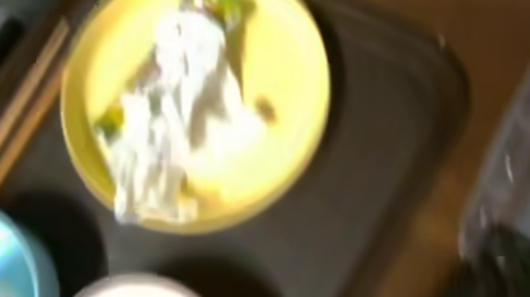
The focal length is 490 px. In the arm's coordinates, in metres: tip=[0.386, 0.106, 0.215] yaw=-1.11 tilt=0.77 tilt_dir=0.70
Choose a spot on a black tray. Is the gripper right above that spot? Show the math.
Black tray: pixel (287, 266)
Going straight down, the gripper lands at: (306, 258)
Gap right in the picture ≈ -0.011 m
Gap up in the picture ≈ -0.005 m
Picture right, in the arm's axes = (cos(yaw), sin(yaw)) = (cos(-1.11), sin(-1.11)) = (0.445, -0.896)
Picture up, in the arm's axes = (-sin(yaw), cos(yaw)) = (0.896, 0.445)
Move = gap right × picture right + gap up × picture up = -0.011 × (0.445, -0.896) + (-0.005) × (0.896, 0.445) = (-0.009, 0.008) m
Goal = tip + move = (0.386, 0.106) + (-0.009, 0.008) = (0.377, 0.114) m
Distance to move = √((-0.009)² + 0.008²) = 0.012 m
Lined up (within 0.02 m)? 0.012 < 0.02, so yes
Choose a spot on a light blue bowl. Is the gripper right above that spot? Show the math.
Light blue bowl: pixel (36, 282)
Going straight down, the gripper lands at: (306, 258)
Gap right in the picture ≈ -0.153 m
Gap up in the picture ≈ -0.016 m
Picture right, in the arm's axes = (cos(yaw), sin(yaw)) = (cos(-1.11), sin(-1.11)) = (0.445, -0.896)
Picture up, in the arm's axes = (-sin(yaw), cos(yaw)) = (0.896, 0.445)
Move = gap right × picture right + gap up × picture up = -0.153 × (0.445, -0.896) + (-0.016) × (0.896, 0.445) = (-0.082, 0.130) m
Goal = tip + move = (0.386, 0.106) + (-0.082, 0.130) = (0.304, 0.236) m
Distance to move = √((-0.082)² + 0.130²) = 0.154 m
Lined up (within 0.02 m)? 0.154 ≥ 0.02, so no
